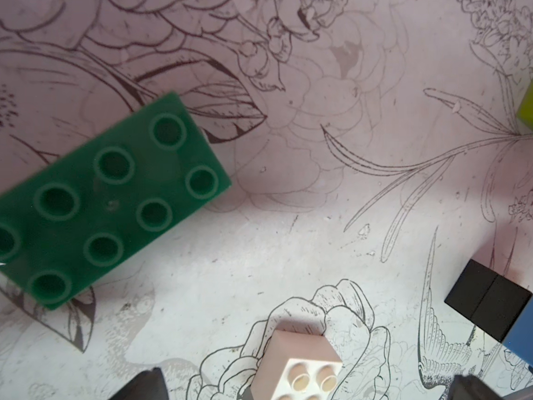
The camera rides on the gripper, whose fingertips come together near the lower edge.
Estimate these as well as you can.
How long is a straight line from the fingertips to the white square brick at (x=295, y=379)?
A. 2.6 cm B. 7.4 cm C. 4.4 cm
C
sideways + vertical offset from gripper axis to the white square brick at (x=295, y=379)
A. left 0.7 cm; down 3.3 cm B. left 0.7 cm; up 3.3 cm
A
